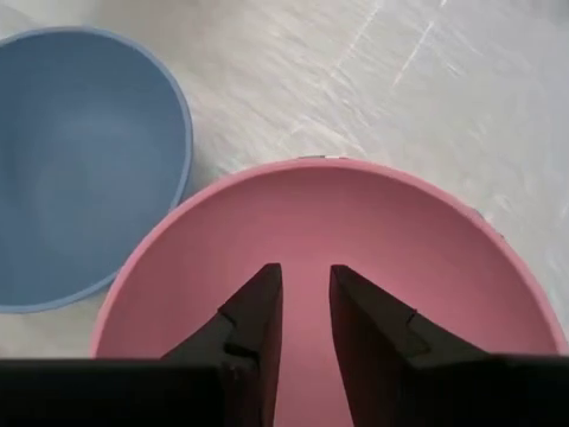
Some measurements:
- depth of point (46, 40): 8.2 inches.
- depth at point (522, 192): 9.5 inches.
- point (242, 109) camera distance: 10.5 inches.
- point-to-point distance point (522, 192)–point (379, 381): 8.7 inches.
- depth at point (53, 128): 9.7 inches.
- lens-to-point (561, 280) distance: 8.9 inches.
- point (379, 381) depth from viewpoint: 2.6 inches.
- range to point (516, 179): 9.6 inches.
